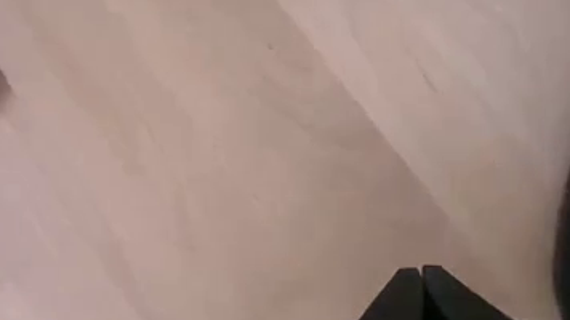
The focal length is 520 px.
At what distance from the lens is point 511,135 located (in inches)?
5.54

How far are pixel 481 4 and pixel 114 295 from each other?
0.509 feet

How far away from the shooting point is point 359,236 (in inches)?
6.22

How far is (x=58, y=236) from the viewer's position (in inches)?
7.81

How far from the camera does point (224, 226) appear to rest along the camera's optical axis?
0.174 metres

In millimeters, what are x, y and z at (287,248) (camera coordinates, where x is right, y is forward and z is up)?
(1, 167, -29)

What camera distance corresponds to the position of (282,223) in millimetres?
167

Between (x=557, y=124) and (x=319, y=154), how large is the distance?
0.233 ft

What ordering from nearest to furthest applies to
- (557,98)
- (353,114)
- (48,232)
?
(557,98) → (353,114) → (48,232)

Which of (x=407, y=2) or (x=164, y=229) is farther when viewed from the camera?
(x=164, y=229)

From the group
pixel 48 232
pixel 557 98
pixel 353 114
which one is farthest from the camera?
pixel 48 232

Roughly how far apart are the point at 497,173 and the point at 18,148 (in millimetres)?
168

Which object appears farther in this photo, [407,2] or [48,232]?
[48,232]

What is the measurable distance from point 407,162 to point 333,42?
4.3 centimetres

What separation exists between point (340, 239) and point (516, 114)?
2.55 inches

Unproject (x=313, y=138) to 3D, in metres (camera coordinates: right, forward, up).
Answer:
(0.009, 0.163, 0.007)

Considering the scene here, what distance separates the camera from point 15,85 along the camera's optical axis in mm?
204

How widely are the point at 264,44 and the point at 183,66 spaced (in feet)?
0.096

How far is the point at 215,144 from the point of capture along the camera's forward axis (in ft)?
0.575

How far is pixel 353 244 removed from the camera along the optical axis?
159 millimetres

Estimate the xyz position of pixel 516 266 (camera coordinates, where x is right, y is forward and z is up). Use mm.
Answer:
(67, 140, -31)

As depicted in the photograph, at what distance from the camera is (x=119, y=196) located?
189mm

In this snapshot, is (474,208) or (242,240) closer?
(474,208)
